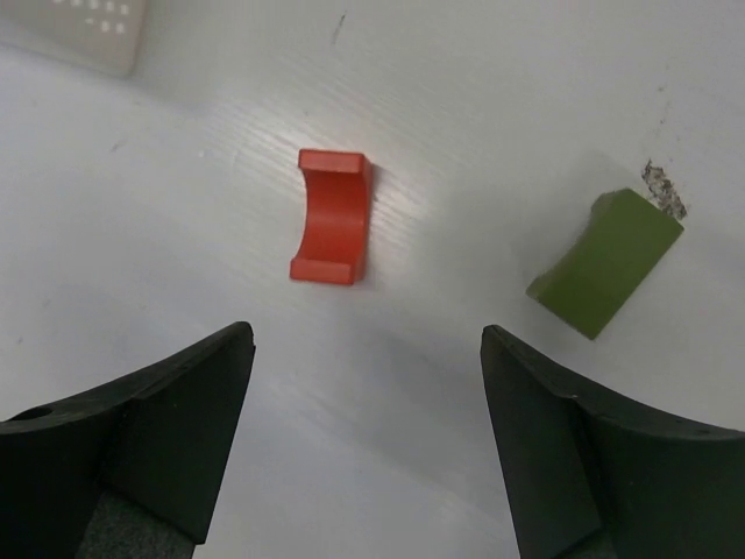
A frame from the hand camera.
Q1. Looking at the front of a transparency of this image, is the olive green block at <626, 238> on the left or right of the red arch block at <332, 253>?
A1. right

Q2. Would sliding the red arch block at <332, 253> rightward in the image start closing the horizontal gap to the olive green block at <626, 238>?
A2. yes

